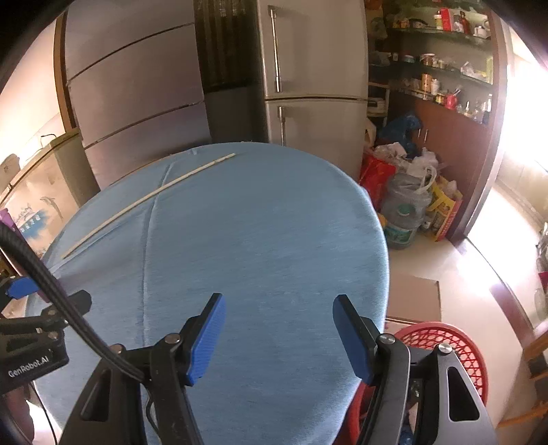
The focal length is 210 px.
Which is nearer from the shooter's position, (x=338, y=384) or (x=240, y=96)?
(x=338, y=384)

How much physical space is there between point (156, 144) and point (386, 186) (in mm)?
1103

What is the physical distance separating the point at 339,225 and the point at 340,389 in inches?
9.42

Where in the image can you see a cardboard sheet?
(414, 297)

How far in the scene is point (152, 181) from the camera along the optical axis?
20.14 inches

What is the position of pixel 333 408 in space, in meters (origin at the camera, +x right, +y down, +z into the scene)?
(0.053, 0.160, 0.147)

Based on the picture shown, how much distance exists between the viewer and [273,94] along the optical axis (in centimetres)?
70.2

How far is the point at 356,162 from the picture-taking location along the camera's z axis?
1028 millimetres

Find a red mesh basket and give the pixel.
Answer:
[455, 345]

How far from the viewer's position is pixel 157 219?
0.371 metres

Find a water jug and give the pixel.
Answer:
(408, 208)

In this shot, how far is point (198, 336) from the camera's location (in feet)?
0.264

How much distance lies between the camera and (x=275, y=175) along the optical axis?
45.9 centimetres

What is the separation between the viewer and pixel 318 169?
18.53 inches

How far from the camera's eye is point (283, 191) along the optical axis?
0.408 metres

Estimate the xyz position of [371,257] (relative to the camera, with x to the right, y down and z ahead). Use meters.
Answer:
(0.131, 0.024, 0.275)

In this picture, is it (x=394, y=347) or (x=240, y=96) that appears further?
(x=240, y=96)

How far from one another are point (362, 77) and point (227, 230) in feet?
3.170

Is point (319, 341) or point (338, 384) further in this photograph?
point (319, 341)

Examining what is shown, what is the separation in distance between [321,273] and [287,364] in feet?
0.400
